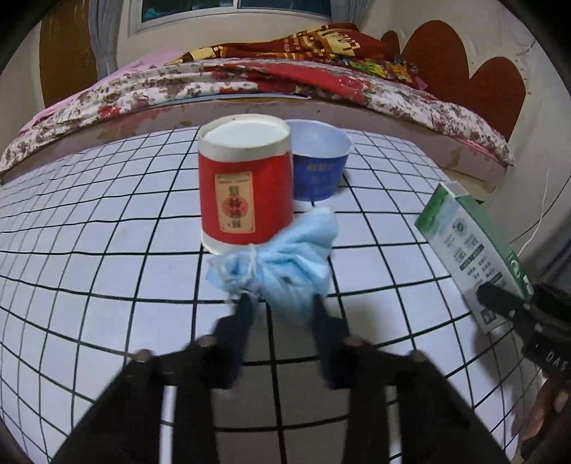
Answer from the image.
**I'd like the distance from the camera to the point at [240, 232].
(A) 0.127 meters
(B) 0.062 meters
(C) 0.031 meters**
A

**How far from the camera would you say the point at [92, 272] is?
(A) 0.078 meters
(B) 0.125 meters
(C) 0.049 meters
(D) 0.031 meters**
B

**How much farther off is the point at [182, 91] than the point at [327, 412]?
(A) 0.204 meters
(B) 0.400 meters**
A

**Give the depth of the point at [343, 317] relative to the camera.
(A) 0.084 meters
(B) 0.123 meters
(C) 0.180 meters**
B

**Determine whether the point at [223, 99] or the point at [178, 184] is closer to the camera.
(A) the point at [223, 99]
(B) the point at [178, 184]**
B

